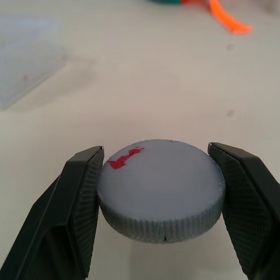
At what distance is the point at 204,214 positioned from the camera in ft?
0.226

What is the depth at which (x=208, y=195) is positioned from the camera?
73 mm

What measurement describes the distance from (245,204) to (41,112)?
0.597 ft

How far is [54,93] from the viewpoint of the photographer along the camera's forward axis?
0.721 feet

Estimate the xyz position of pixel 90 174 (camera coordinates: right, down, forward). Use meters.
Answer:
(-0.017, 0.012, 0.076)

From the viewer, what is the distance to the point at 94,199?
3.06 inches

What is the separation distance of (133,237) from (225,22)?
0.338 meters

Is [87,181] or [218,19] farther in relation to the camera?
[218,19]

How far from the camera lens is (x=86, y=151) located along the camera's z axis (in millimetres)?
91

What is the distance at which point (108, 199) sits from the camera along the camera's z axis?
7.5 cm

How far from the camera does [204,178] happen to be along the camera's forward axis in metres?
0.080

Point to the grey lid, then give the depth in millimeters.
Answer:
(159, 186), 78 millimeters

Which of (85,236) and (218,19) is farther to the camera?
(218,19)

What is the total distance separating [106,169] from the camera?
0.088 m

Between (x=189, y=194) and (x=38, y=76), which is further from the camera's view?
(x=38, y=76)

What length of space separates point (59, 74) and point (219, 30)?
0.219 meters

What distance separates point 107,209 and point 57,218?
18 millimetres

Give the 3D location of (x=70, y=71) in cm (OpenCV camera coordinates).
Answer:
(-7.5, -7.4, 24.7)
